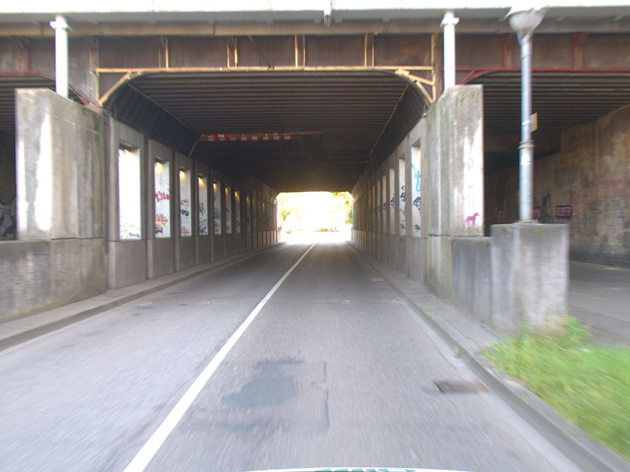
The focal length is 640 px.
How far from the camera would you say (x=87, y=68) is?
14582 mm

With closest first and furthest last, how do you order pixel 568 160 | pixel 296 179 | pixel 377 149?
pixel 568 160 → pixel 377 149 → pixel 296 179

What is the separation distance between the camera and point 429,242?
46.0 ft

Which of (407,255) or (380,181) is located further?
(380,181)

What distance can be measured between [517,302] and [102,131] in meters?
10.2

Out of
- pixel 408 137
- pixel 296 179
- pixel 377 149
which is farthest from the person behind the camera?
pixel 296 179

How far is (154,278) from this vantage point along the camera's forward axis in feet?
59.4

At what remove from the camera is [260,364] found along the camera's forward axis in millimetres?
7265

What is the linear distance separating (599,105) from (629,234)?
373 centimetres

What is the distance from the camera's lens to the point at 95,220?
539 inches

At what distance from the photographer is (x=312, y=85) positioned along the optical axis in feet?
52.0

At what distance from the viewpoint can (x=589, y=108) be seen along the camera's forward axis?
1902 centimetres

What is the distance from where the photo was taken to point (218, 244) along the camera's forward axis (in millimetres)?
28495

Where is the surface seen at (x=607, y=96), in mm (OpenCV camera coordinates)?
(8073, -3664, 17339)

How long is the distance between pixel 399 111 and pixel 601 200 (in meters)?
7.16

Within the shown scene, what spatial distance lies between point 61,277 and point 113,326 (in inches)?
80.5

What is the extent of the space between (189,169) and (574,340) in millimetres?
18097

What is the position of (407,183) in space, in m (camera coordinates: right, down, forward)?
(2.63, -1.41, 17.99)

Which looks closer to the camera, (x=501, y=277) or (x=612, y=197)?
(x=501, y=277)

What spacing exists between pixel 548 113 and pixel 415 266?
7152 millimetres

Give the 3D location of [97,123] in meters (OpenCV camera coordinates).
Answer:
(-4.70, -2.31, 13.86)

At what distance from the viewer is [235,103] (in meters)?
17.9
